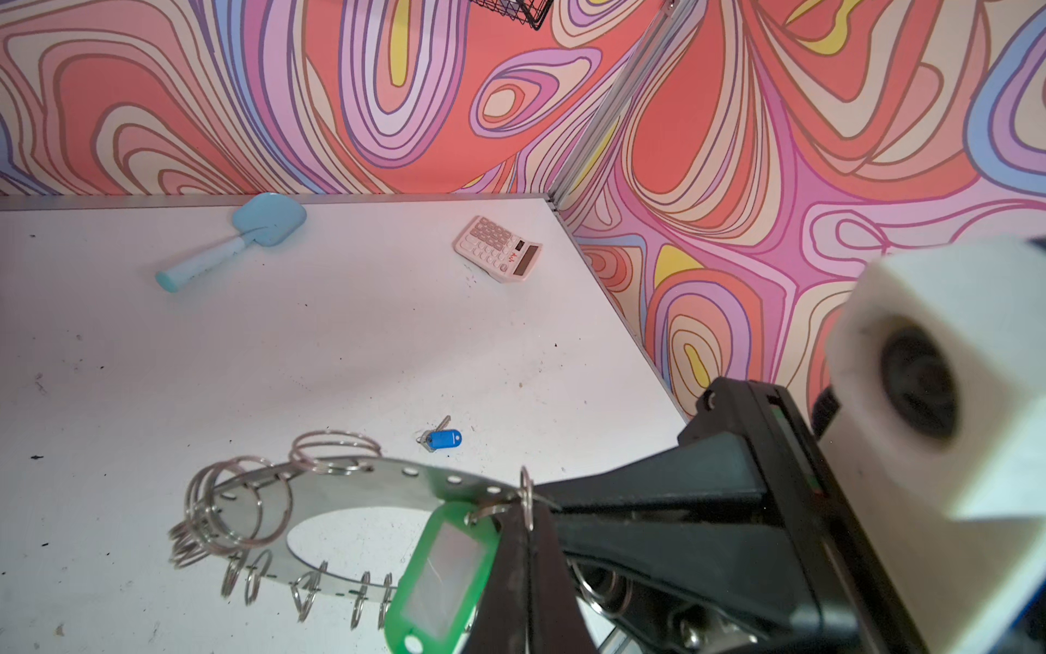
toward the green-tagged key, the camera-relative depth direction for the calculator: closer
For the calculator versus the green-tagged key in the camera frame, the vertical direction is up.
